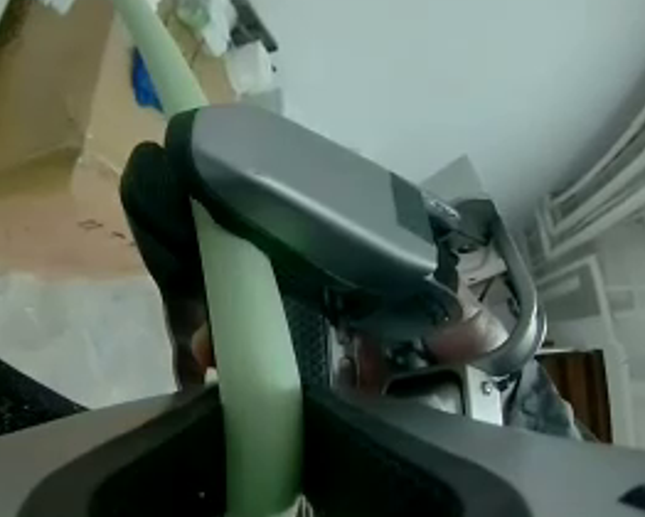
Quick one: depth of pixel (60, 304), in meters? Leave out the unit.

1.04

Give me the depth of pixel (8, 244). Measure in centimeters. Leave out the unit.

64

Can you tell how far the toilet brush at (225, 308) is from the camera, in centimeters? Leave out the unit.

10

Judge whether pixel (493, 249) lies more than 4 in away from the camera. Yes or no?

yes

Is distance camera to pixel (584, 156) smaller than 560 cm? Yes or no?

yes

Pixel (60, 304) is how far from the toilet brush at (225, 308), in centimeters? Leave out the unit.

125

